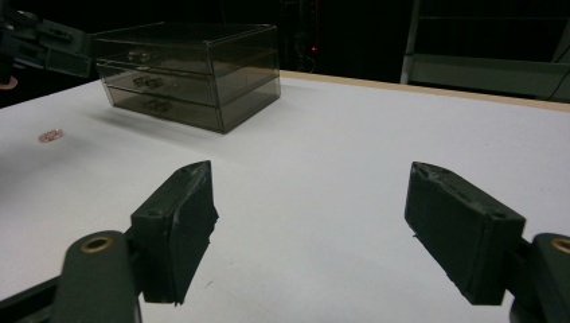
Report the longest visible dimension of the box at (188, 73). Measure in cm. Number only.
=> 25.8
